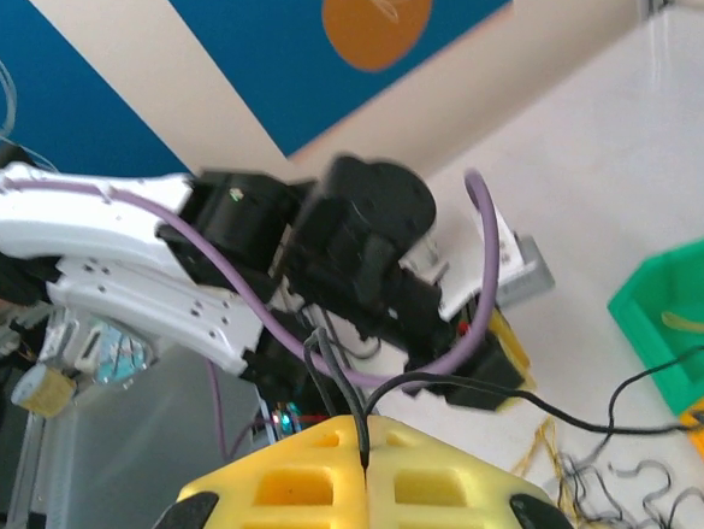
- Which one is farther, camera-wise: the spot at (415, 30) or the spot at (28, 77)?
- the spot at (415, 30)
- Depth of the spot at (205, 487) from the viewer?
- 6.5 centimeters
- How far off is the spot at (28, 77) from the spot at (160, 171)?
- 18.4 centimeters
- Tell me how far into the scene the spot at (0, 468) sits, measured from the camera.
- 81.3 centimeters
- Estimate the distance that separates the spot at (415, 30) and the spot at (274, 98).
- 22.5 centimeters
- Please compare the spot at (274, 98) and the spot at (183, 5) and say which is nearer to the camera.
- the spot at (183, 5)
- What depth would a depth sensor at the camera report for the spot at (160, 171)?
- 68.1 centimeters
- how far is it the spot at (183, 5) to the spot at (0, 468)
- 81.5 centimeters
